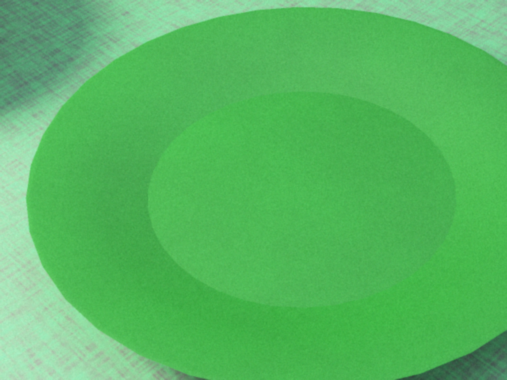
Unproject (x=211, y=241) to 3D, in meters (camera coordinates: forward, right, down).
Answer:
(0.455, -0.020, 0.025)

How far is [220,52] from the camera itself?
1.787 feet

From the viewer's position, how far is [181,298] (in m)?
0.425

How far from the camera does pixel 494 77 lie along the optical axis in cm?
50.9

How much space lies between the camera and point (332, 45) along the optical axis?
0.546 m

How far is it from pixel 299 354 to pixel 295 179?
0.116 m

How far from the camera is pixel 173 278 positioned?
17.18 inches

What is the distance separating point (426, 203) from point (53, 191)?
0.181 metres

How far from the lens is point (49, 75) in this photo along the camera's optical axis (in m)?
0.561

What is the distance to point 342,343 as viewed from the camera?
15.67 inches

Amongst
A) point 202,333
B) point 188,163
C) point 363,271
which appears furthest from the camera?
point 188,163

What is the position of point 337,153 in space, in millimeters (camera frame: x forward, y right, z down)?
(495, 44, -19)

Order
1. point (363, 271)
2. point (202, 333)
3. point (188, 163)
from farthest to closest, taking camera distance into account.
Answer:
point (188, 163), point (363, 271), point (202, 333)

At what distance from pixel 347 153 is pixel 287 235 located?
0.212 feet

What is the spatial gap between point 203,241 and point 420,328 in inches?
4.46

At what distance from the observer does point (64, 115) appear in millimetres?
499

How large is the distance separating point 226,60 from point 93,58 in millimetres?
86

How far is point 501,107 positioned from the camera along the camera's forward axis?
49.7 centimetres

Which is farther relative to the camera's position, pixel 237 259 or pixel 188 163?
pixel 188 163

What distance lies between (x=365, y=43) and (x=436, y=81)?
0.160ft

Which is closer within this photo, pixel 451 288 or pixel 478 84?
pixel 451 288

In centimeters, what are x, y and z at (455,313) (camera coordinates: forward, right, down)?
(40.4, 8.5, 5.2)

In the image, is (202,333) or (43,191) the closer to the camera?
(202,333)
